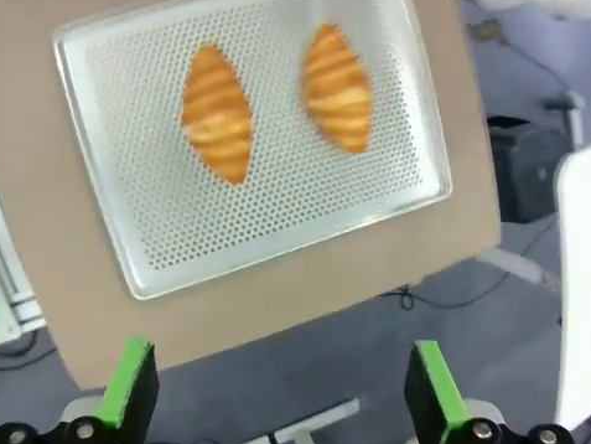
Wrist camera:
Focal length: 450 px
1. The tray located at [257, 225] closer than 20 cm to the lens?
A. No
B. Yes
A.
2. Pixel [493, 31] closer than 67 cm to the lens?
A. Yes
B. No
B.
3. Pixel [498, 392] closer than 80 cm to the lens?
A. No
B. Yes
A.
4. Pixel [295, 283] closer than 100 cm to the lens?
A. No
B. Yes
B.
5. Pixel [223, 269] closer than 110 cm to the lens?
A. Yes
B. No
A.
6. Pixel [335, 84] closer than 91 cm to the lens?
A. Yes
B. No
A.
